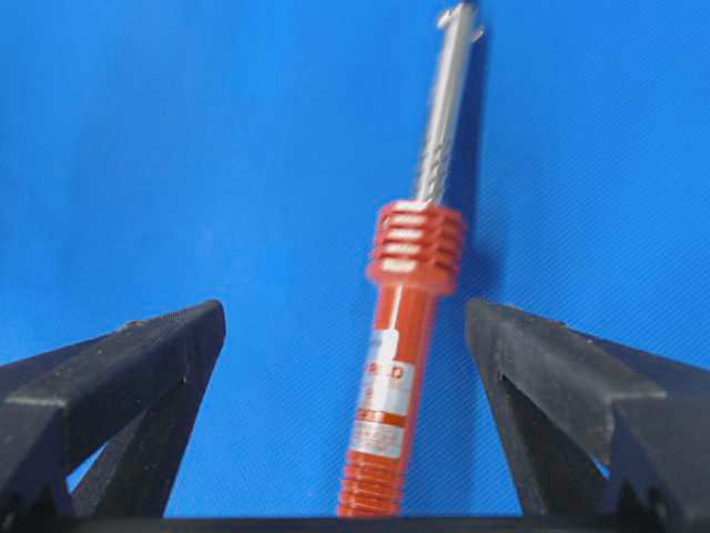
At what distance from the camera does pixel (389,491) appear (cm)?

About 17.0 cm.

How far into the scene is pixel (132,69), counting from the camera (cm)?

About 23.7 cm.

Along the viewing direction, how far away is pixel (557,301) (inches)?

Maybe 8.1 in.

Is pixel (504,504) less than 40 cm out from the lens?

Yep

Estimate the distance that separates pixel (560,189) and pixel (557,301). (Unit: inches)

The distance is about 1.3 in.

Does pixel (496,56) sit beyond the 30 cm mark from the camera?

Nope

